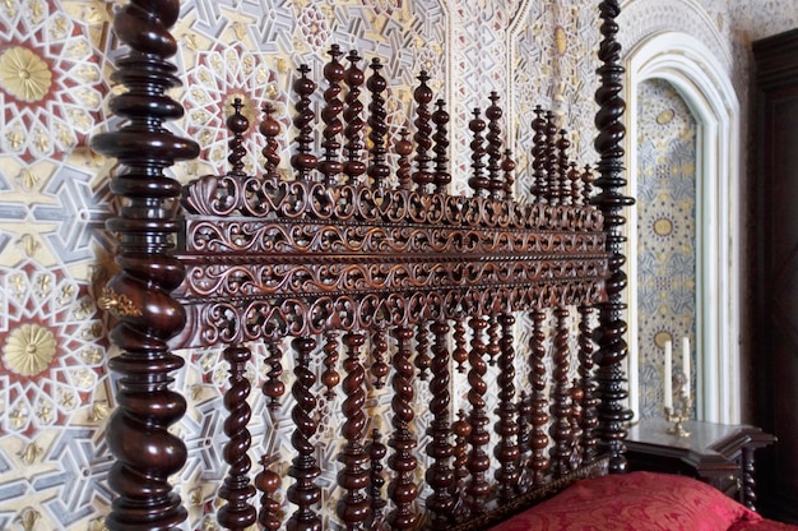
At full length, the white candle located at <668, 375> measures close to 0.19 metres.
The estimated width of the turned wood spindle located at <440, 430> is 0.05 metres.
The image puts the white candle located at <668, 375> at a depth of 2.88 metres.
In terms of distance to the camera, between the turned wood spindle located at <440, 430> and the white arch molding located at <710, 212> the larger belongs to the white arch molding.
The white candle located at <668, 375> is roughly 0.02 metres across.
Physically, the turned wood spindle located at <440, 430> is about 0.42 metres in length.
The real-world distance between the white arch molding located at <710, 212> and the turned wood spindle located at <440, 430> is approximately 1.79 metres.
